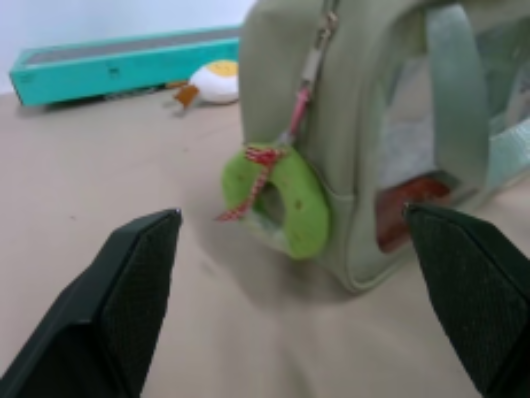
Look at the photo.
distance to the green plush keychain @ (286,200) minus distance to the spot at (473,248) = 9.2 cm
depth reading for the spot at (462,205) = 21.2 cm
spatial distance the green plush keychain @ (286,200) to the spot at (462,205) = 12.9 cm
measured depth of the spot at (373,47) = 11.9 cm
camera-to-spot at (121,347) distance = 6.2 cm
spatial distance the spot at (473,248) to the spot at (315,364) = 11.1 cm
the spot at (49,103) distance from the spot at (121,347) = 49.1 cm
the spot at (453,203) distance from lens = 20.0 cm
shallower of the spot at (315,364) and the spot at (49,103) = the spot at (315,364)
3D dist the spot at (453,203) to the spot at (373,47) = 12.6 cm
